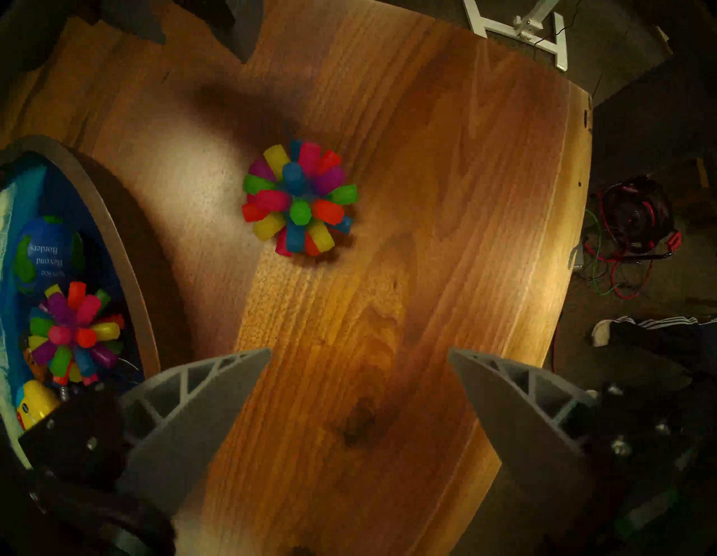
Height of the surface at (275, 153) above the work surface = 5.9cm
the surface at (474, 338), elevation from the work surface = 0.0cm
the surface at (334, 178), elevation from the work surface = 6.0cm
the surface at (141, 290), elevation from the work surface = 4.5cm
